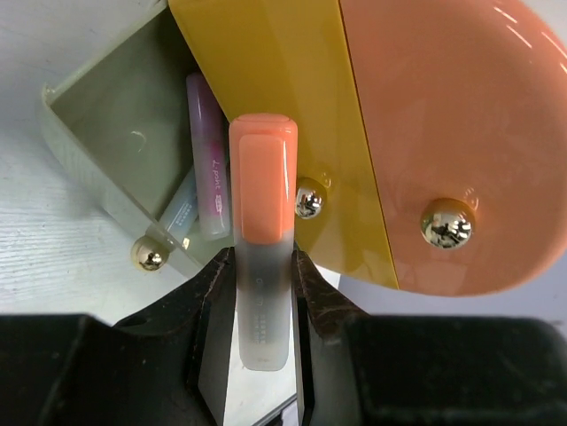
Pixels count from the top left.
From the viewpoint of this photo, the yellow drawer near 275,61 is 142 millimetres away.
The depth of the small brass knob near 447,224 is 151 millimetres.
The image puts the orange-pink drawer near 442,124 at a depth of 127 millimetres.
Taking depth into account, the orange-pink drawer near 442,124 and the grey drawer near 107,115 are 197 millimetres apart.
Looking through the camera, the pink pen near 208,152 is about 246 millimetres away.
